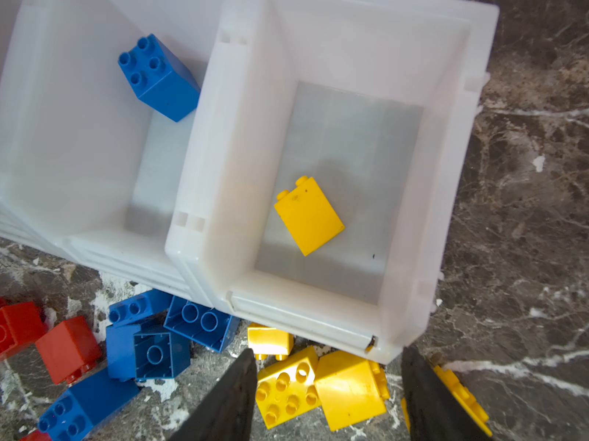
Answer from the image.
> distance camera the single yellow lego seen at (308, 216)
The single yellow lego seen at (308, 216) sits about 16.2 cm away.
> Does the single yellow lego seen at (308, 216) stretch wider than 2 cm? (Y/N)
Y.
